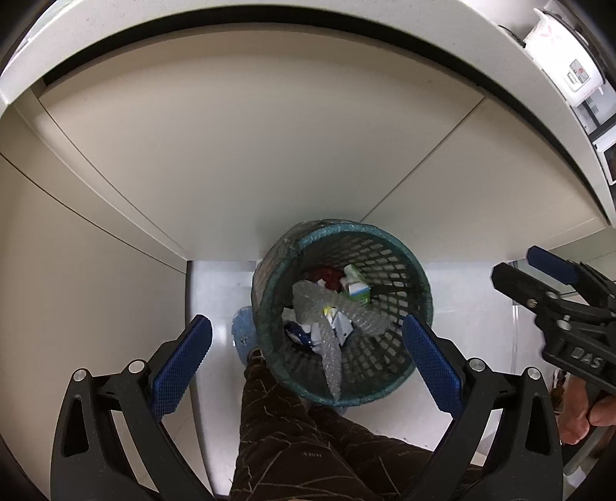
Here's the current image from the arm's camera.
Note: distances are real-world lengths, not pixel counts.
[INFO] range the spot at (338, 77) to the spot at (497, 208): 381 millimetres
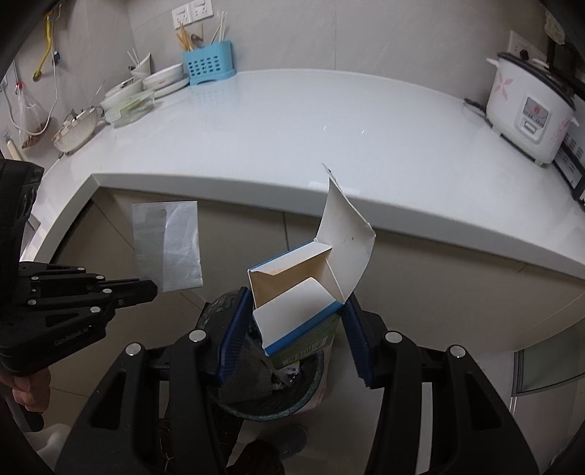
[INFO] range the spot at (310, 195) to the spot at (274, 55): 605 millimetres
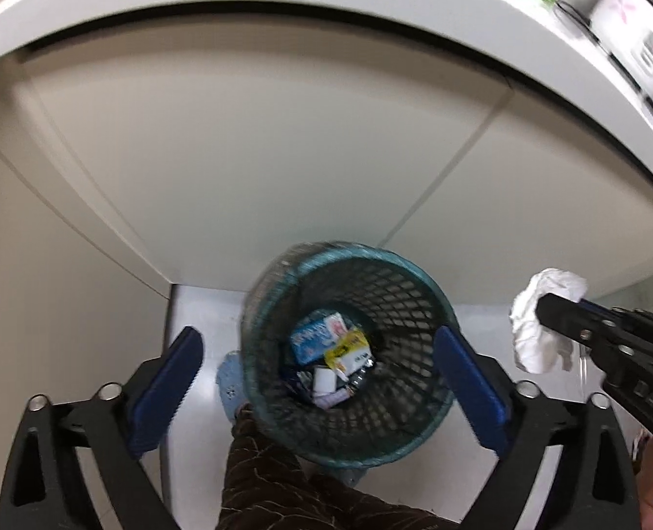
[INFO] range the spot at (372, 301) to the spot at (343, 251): 164 millimetres
